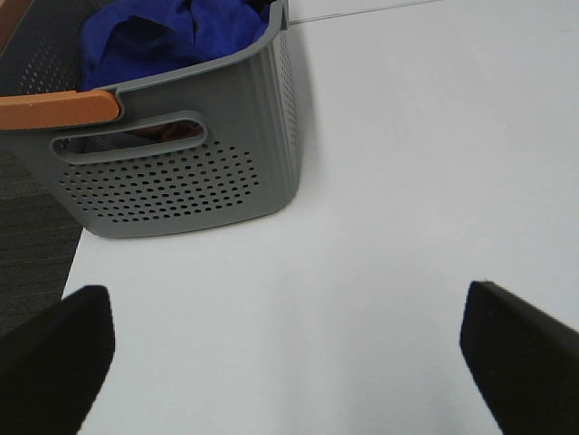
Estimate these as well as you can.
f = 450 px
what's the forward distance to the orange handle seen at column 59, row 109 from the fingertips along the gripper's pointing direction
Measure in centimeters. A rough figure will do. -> The axial distance from the jaws to the orange handle seen at column 59, row 109 is 21 cm.
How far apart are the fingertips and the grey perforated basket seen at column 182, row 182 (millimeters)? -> The Euclidean distance from the gripper fingertips to the grey perforated basket seen at column 182, row 182 is 293 mm.
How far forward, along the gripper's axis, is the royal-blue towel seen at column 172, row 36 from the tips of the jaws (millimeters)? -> To be level with the royal-blue towel seen at column 172, row 36, the gripper must still advance 414 mm.
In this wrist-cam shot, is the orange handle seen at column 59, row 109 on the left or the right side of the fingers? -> To center on the orange handle seen at column 59, row 109, the arm must translate left.
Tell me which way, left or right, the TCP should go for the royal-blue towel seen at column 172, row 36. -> To reach the royal-blue towel seen at column 172, row 36, the hand has to go left.
